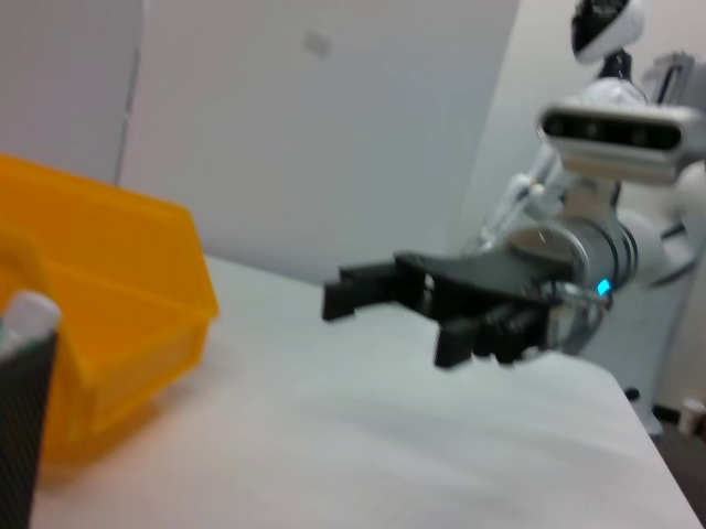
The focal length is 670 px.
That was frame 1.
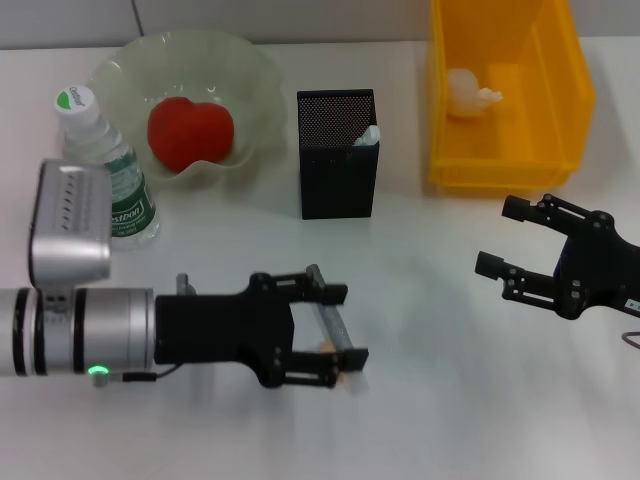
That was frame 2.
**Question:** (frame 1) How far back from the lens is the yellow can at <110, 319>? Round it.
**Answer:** 17 inches

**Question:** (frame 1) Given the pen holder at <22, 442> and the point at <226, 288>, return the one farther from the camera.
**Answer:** The point at <226, 288>

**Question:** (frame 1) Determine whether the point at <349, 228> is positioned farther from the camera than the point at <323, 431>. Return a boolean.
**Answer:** True

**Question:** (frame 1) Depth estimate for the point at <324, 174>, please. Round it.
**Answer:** 31 inches

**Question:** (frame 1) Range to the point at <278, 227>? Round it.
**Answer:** 32 inches

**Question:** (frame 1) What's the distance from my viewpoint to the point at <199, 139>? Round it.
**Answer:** 31 inches

